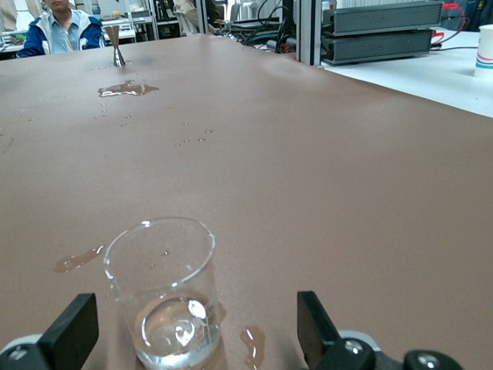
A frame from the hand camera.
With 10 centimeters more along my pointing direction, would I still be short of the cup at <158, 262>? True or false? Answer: False
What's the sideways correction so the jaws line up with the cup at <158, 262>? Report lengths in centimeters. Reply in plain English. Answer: Seen from the wrist camera, the cup at <158, 262> is offset from the fingertips by 3.0 centimeters to the left.
